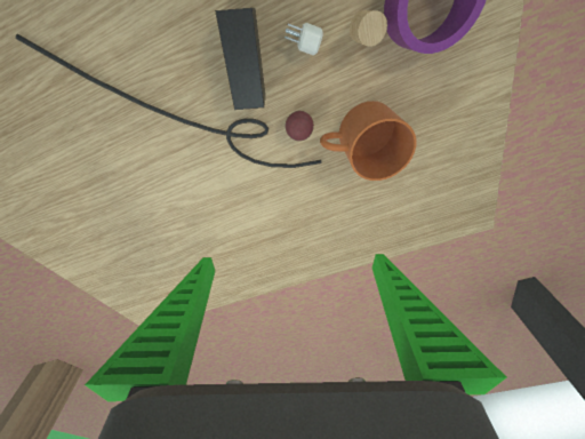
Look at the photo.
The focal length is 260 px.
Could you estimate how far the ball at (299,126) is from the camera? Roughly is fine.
363 millimetres
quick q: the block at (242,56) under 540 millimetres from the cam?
yes
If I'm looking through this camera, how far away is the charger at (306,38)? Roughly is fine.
307 millimetres
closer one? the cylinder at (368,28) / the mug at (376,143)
the cylinder
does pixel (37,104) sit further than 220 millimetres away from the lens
yes
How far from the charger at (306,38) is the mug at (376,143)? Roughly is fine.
192 millimetres
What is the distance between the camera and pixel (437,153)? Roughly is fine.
446 millimetres
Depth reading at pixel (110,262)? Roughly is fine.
576 millimetres
